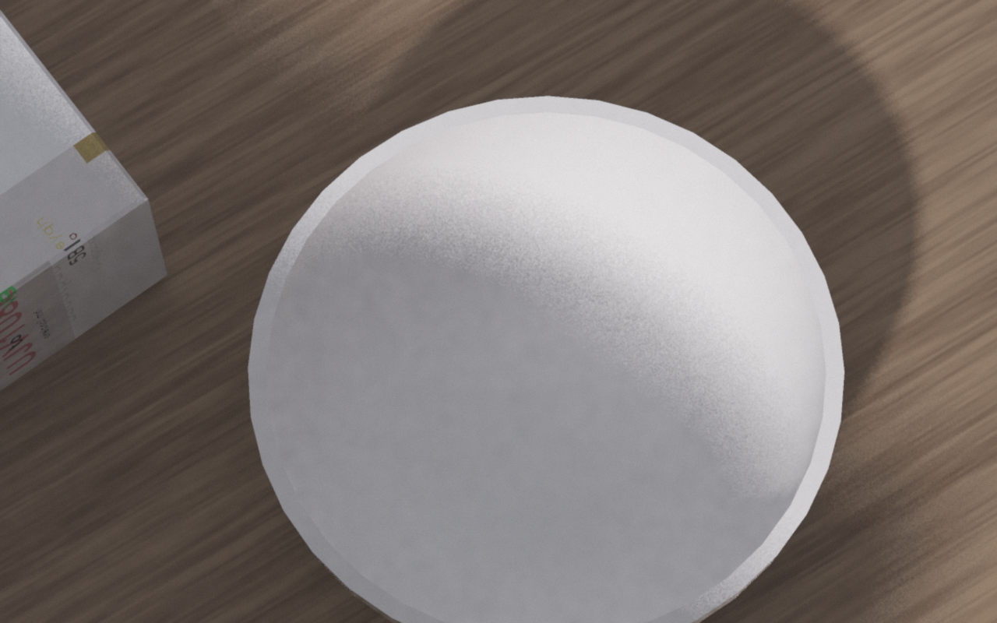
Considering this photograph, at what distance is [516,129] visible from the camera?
671 mm

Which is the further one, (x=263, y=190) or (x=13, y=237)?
(x=263, y=190)

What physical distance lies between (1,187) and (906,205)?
0.523 ft

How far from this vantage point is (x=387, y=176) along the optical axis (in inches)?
26.31

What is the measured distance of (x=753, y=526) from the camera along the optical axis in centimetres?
65.7

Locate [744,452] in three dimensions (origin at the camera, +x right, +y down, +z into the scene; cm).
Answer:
(4.2, 2.4, 67.0)

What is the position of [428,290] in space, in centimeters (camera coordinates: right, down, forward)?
(-1.2, -0.4, 68.3)

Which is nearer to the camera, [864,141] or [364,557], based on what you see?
[364,557]

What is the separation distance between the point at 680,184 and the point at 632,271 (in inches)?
0.79

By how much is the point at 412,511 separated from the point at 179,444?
43 mm

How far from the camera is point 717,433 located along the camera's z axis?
0.675 m

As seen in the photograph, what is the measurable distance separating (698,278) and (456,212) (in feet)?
0.142

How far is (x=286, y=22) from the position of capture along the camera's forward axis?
27.93 inches

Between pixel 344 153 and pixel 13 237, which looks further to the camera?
pixel 344 153

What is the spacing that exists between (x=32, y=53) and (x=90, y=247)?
0.036m

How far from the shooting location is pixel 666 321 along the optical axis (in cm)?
68.3

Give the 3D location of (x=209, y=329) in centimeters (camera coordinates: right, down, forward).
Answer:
(-5.1, 0.3, 68.9)

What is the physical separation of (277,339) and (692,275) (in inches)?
2.93

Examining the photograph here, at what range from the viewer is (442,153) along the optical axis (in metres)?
0.671

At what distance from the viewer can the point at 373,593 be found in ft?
2.091

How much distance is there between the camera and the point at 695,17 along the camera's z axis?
70.9 cm
